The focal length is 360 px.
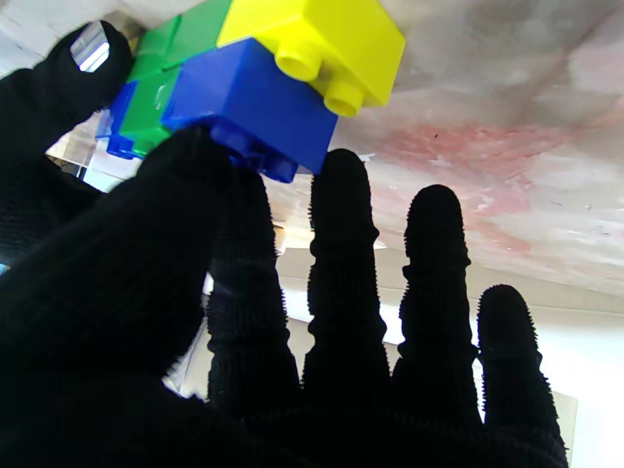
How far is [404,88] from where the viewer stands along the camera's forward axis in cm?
11.9

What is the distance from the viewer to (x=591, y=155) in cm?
11.9

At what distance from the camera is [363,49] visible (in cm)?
8.2

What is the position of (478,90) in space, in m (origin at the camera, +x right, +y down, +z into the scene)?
(0.052, -0.045, 0.108)

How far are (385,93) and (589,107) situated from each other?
63 millimetres

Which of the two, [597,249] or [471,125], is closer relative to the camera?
[471,125]

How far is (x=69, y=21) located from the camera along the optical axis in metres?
0.143

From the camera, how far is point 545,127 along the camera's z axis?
4.49 inches

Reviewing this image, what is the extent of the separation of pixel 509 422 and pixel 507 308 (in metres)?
0.042

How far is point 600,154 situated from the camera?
118 mm

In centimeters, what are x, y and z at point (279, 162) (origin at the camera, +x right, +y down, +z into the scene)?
(-0.9, -1.9, 9.8)

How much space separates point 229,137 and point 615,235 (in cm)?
21.9

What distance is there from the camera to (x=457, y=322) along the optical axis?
125 mm

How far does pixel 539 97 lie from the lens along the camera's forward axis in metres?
0.101

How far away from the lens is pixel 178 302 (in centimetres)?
6.5

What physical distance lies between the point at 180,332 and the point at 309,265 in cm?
58.3

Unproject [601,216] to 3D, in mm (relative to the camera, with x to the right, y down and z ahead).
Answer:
(146, -9, 168)

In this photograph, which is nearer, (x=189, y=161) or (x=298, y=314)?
(x=189, y=161)

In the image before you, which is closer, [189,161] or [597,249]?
[189,161]

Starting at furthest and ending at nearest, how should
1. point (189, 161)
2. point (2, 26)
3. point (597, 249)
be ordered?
point (597, 249) → point (2, 26) → point (189, 161)

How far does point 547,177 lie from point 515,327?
67mm

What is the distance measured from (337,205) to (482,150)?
70mm

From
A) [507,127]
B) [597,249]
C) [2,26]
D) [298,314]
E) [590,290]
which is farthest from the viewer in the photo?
[298,314]
